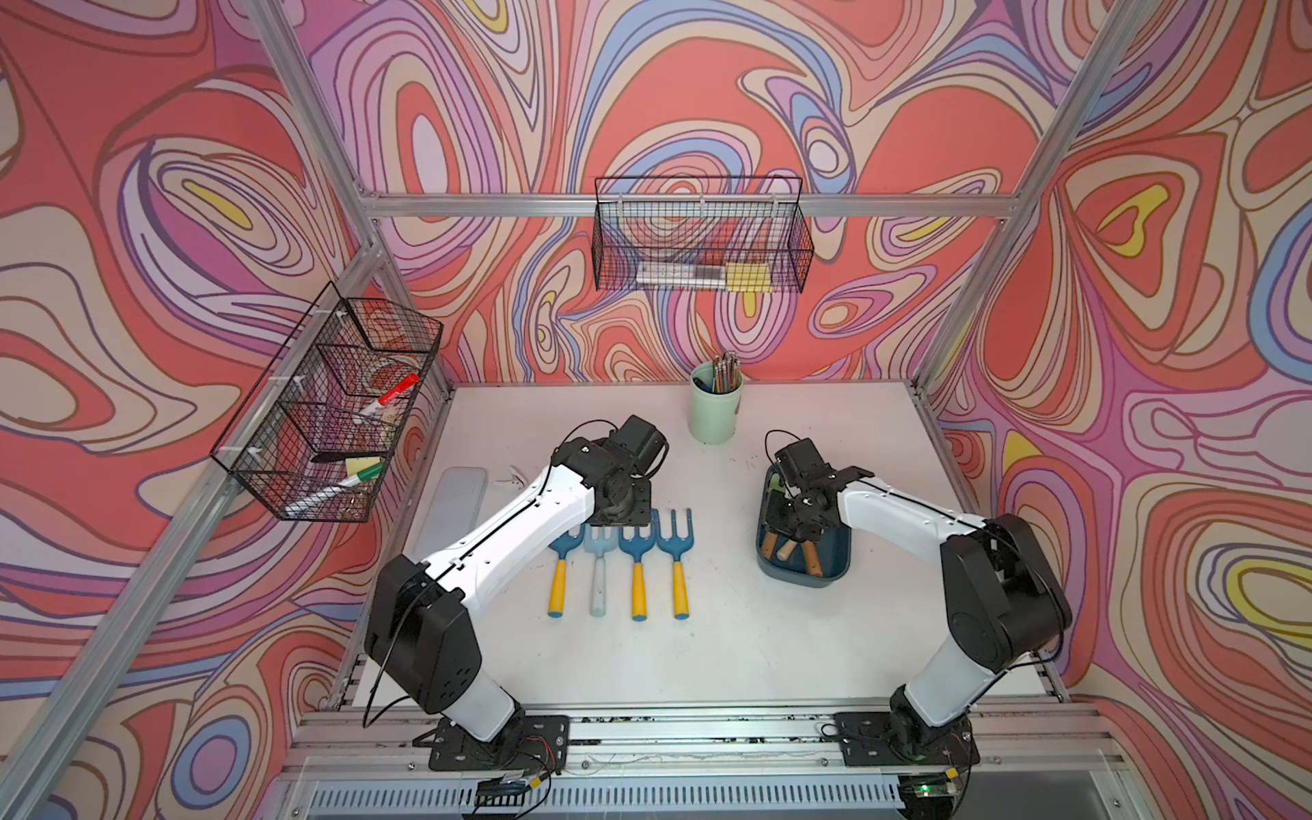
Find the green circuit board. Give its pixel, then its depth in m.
(502, 790), 0.715 m
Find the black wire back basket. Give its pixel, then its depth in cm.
(693, 234), 98.3 cm
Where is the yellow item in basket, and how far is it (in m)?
(758, 275), 0.936 m
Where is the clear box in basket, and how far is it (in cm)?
(669, 275), 83.5 cm
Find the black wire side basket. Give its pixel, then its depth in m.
(313, 441), 0.752 m
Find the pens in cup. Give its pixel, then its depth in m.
(726, 367), 1.011 m
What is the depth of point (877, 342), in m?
1.18
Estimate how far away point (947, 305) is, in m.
1.10
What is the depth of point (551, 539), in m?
0.53
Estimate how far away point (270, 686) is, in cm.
71.6
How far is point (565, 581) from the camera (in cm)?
91.4
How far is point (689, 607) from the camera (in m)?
0.88
